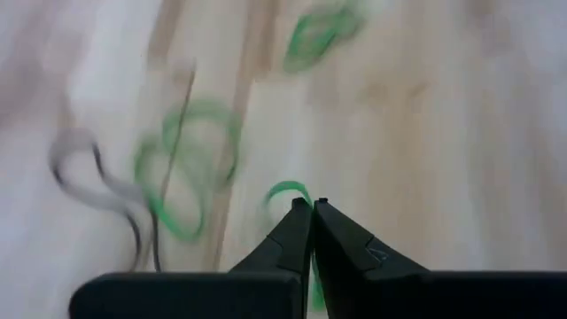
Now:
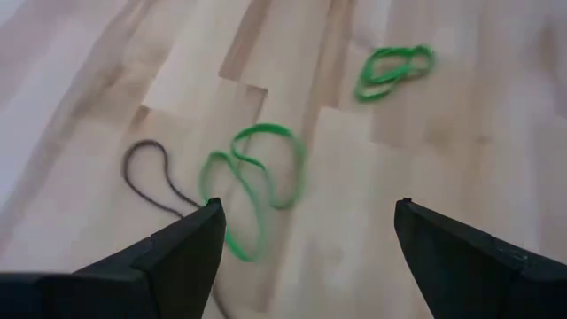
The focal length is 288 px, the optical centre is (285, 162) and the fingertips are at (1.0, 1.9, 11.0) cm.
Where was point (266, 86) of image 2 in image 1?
[194, 65]
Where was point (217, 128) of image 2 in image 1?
[147, 115]
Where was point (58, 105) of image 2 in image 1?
out of view
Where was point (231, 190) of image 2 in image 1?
[168, 177]
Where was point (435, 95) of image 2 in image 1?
[367, 53]
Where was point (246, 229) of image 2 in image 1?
[186, 213]
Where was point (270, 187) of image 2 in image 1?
[207, 165]
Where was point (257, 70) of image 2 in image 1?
[183, 49]
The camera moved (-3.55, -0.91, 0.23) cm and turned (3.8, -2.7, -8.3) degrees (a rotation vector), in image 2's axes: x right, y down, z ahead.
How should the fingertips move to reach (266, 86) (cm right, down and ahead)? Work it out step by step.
In image 1: (194, 65)
Lens distortion: small
Without the rotation = (194, 65) rotated by (-3.8, 2.7, 8.3) degrees = (223, 76)
Parallax in x = 223 - 266 = -43 px
Pixels from centre = 223 - 285 = -62 px
Depth = (focal length * move right - pixels from centre * move ahead) / parallax = (288 * (-3.55) - (-62) * 0.23) / (-43) = (-1022.4 - (-14.26)) / (-43) = -1008.14 / (-43) = 23.4 cm
Right of the camera = (x - centre x) * depth / focal length = (266 - 285) * 23.4 / 288 = -1.5 cm
Down from the camera = (y - centre y) * depth / focal length = (86 - 162) * 23.4 / 288 = -6.2 cm
Offset = (right, down, depth) - fingertips = (-1.5, -6.2, 23.4) - (1.0, 1.9, 11.0) = (-2.5, -8.1, 12.4) cm
If I closed now, would that point be between the fingertips? no
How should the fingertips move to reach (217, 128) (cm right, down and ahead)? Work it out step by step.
In image 1: (147, 115)
Lens distortion: small
Without the rotation = (147, 115) rotated by (-3.8, 2.7, 8.3) degrees = (171, 117)
Parallax in x = 171 - 217 = -46 px
Pixels from centre = 171 - 285 = -114 px
Depth = (focal length * move right - pixels from centre * move ahead) / parallax = (288 * (-3.55) - (-114) * 0.23) / (-46) = (-1022.4 - (-26.22)) / (-46) = -996.18 / (-46) = 21.7 cm
Right of the camera = (x - centre x) * depth / focal length = (217 - 285) * 21.7 / 288 = -5.1 cm
Down from the camera = (y - centre y) * depth / focal length = (128 - 162) * 21.7 / 288 = -2.6 cm
Offset = (right, down, depth) - fingertips = (-5.1, -2.6, 21.7) - (1.0, 1.9, 11.0) = (-6.1, -4.5, 10.7) cm
If I closed now, would that point be between the fingertips? no
